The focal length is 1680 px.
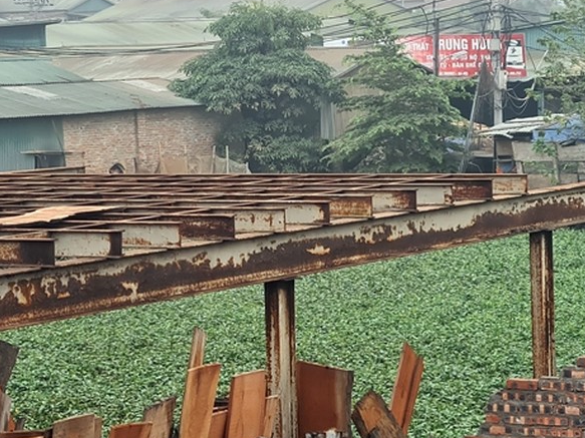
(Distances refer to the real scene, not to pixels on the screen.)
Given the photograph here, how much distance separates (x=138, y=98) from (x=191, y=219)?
33.3m

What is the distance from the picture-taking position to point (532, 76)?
4306cm

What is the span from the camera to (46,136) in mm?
38861

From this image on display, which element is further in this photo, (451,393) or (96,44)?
(96,44)

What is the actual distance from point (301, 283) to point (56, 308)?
20564 mm

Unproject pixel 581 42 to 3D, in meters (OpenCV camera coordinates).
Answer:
(6.94, -4.24, 40.29)

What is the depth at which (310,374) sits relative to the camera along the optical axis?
11088mm

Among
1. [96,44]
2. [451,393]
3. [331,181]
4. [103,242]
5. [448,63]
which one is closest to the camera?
[103,242]

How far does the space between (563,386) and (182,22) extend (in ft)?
201

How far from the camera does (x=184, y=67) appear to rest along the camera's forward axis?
4344cm

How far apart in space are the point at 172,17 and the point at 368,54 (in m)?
40.0

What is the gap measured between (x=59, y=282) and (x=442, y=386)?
1050cm

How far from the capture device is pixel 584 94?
117ft

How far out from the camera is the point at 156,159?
137ft

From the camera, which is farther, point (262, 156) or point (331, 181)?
point (262, 156)

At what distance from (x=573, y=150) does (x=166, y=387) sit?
19206 millimetres

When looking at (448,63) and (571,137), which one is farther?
(448,63)

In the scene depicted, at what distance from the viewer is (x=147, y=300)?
8740 mm

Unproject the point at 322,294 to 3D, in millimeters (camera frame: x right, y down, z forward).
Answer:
(480, 1201, 26719)

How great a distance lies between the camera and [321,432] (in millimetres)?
10888

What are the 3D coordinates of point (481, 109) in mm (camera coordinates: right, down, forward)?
(4794, -2779, 42620)

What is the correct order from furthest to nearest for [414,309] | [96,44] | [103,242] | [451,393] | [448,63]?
[96,44] → [448,63] → [414,309] → [451,393] → [103,242]

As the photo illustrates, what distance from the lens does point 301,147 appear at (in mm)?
40995
